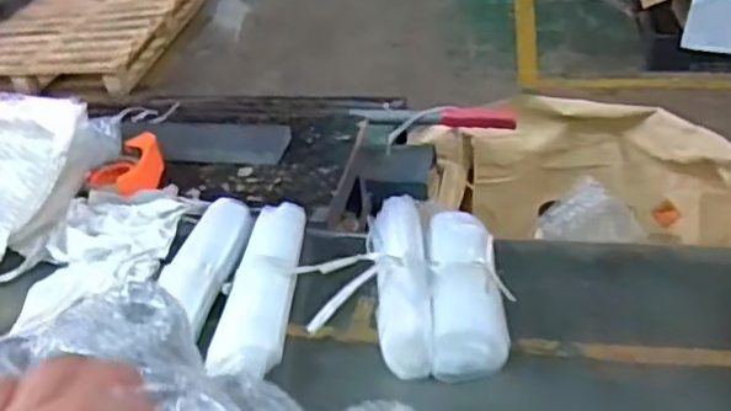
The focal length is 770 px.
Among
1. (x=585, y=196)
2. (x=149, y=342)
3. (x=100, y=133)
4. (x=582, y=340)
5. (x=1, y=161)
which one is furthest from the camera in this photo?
(x=585, y=196)

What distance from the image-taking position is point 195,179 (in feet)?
3.77

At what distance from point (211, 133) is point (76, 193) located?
24.8cm

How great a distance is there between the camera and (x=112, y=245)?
3.188ft

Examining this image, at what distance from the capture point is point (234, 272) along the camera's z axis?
35.81 inches

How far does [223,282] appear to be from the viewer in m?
0.90

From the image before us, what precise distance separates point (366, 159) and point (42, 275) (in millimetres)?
521

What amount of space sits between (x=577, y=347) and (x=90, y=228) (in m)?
0.62

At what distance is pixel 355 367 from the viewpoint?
2.806ft

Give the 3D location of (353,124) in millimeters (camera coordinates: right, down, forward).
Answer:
(-20, -136, 1297)

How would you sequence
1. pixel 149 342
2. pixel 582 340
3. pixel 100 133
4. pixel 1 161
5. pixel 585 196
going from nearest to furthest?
pixel 149 342 → pixel 582 340 → pixel 1 161 → pixel 100 133 → pixel 585 196

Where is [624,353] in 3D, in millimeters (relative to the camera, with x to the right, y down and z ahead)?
(270, 154, 799)

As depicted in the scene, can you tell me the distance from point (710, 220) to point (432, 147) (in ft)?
1.61

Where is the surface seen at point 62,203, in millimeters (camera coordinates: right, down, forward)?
(-415, -3, 1050)

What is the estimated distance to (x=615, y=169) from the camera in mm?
1396

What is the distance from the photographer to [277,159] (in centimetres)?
119.5

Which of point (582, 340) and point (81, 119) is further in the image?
point (81, 119)

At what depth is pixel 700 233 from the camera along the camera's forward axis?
1.33 metres

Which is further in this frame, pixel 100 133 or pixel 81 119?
pixel 100 133

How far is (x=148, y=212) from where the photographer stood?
1.04 m

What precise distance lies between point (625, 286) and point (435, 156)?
0.55 metres

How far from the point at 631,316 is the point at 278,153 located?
59.9 centimetres

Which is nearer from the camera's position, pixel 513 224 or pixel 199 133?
pixel 199 133
